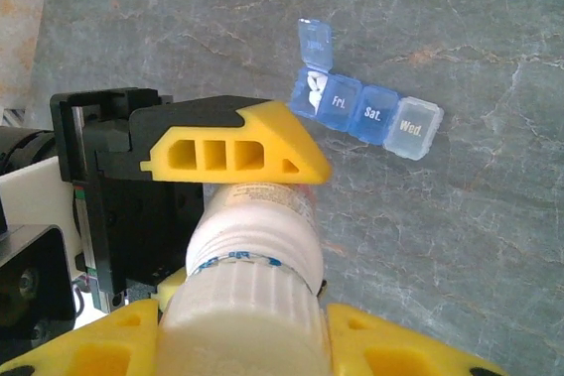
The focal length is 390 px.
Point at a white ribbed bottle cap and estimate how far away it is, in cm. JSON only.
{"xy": [242, 342], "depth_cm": 7.5}
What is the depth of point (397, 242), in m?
0.30
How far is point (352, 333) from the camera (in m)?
0.07
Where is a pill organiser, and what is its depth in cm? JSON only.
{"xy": [381, 117], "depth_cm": 28.0}
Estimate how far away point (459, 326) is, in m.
0.28
